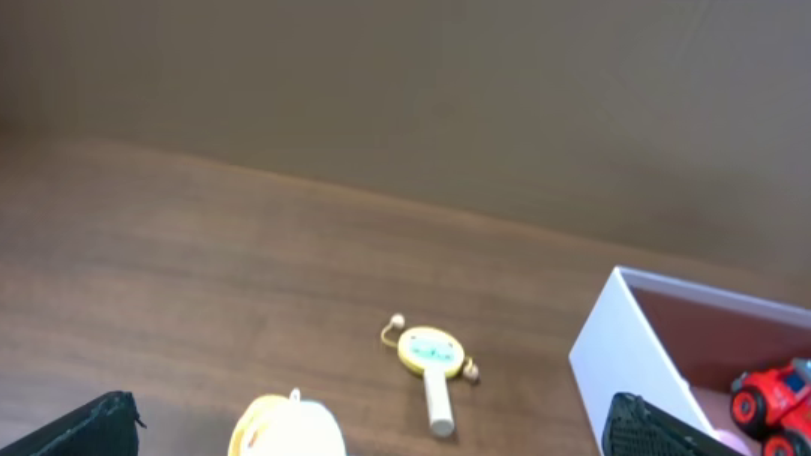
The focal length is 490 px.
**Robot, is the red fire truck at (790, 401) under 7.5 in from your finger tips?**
No

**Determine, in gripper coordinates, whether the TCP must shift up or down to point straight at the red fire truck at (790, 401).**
Down

